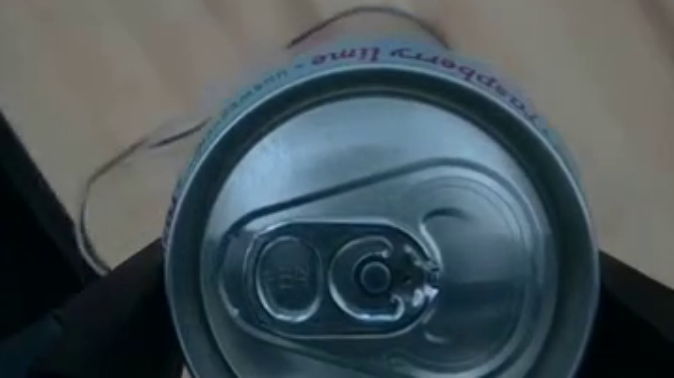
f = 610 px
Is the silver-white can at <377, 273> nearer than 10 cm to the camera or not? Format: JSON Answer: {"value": true}
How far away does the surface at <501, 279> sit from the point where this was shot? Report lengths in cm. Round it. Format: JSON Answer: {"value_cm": 8}
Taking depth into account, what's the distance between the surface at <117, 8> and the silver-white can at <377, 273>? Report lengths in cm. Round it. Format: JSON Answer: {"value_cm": 30}
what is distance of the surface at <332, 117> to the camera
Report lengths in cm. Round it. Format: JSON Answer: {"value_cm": 8}
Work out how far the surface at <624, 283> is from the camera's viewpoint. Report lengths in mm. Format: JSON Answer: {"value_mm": 86}
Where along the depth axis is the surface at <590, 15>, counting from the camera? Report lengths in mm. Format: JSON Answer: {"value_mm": 287}
